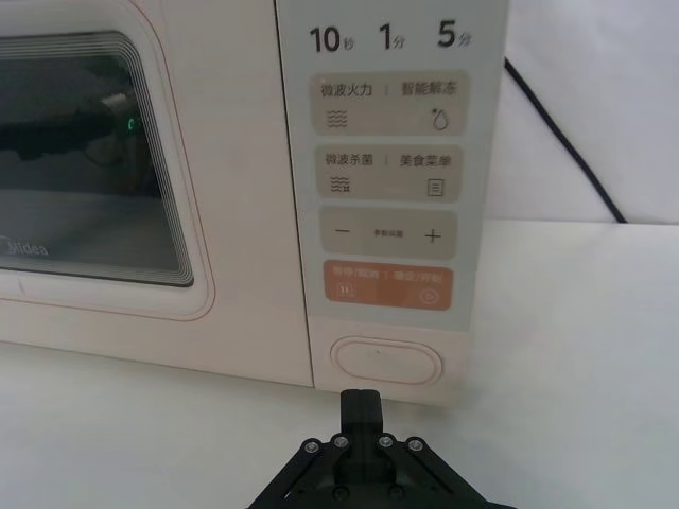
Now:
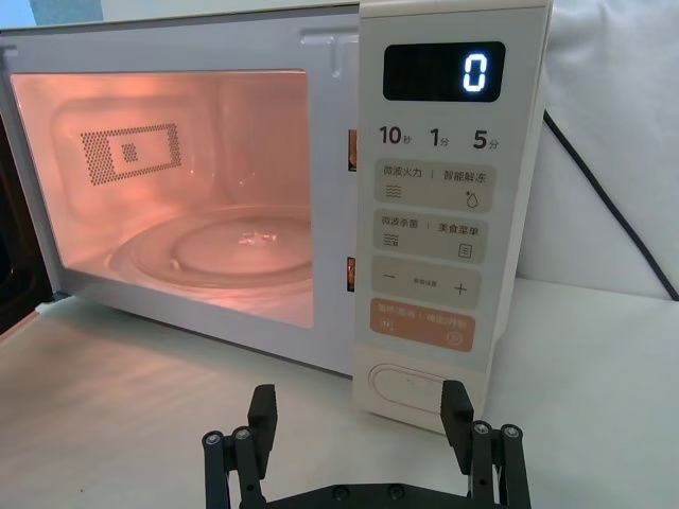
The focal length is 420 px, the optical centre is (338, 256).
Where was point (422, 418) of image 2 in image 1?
[398, 391]
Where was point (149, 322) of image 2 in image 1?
hidden
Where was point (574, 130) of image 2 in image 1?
[516, 51]
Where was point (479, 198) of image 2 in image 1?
[449, 117]
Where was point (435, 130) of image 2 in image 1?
[386, 27]
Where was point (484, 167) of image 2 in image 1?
[453, 72]
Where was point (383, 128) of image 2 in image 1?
[315, 31]
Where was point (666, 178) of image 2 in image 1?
[611, 96]
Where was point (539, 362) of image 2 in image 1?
[505, 304]
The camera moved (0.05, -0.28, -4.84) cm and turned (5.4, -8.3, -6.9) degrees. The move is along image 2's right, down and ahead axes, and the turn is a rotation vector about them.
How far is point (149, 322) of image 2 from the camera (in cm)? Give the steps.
In image 1: hidden, so can't triangulate
Estimated depth ≈ 39.7 cm
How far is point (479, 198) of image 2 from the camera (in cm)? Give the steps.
In image 1: (449, 117)
Lens distortion: small
Corrected for the turn = (449, 117) rotated by (-5.4, 8.3, 6.9) degrees = (528, 172)
Shift in x = 528 − 479 = 49 px
Pixels from centre = 528 − 338 = 190 px
Depth = (focal length × move right − pixels from centre × move ahead) / shift = (420 × 0.05 − 190 × (-4.84)) / 49 = (21 − (-919.6)) / 49 = 940.6 / 49 = 19.2 cm
